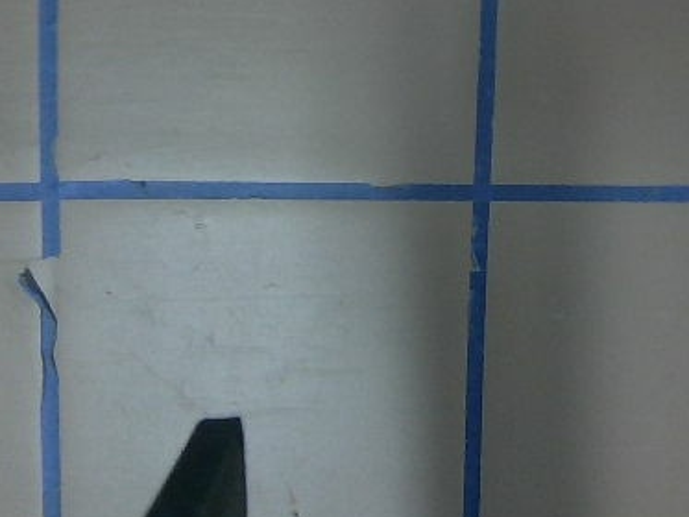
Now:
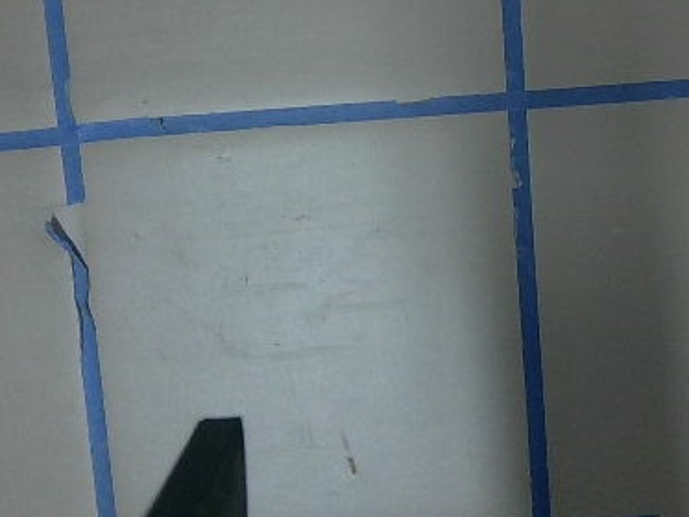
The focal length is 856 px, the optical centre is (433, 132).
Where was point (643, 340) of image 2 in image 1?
[576, 418]
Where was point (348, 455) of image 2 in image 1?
[293, 509]
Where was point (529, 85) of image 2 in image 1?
[494, 180]
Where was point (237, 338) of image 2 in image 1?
[198, 395]
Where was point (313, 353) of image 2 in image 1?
[269, 413]
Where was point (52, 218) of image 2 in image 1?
[25, 270]
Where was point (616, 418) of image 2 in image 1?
[545, 487]
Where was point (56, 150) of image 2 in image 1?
[36, 205]
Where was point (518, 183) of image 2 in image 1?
[475, 268]
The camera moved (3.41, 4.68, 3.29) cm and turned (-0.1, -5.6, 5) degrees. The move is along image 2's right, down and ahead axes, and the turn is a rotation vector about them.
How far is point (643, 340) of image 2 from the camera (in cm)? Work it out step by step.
In image 1: (576, 418)
Lens distortion: small
With the camera's turn undone = (576, 418) rotated by (0.1, 5.6, -5) degrees = (689, 405)
Shift in y = 405 − 340 = 65 px
Pixels from centre = 405 − 132 = 273 px
Depth = (focal length × move down − pixels from centre × move ahead) ÷ shift = (856 × 4.68 − 273 × 3.29) ÷ 65 = (4006.08 − 898.17) ÷ 65 = 3107.91 ÷ 65 = 47.8 cm
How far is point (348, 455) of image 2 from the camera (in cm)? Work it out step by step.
In image 1: (293, 509)
Lens distortion: small
With the camera's turn undone = (293, 509) rotated by (0.1, 5.6, -5) degrees = (411, 511)
Shift in x = 411 − 348 = 63 px
Pixels from centre = 411 − 433 = -22 px
Depth = (focal length × move right − pixels from centre × move ahead) ÷ shift = (856 × 3.41 − (-22) × 3.29) ÷ 63 = (2918.96 − (-72.38)) ÷ 63 = 2991.34 ÷ 63 = 47.5 cm
